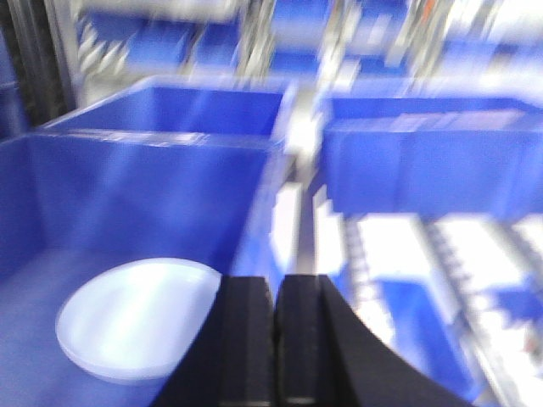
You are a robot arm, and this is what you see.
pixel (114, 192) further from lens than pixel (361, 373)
Yes
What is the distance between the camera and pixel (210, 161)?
55.5 cm
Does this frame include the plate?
Yes
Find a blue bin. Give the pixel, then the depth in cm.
(153, 182), 57.2 cm
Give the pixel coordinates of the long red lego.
I don't see any long red lego in this image.
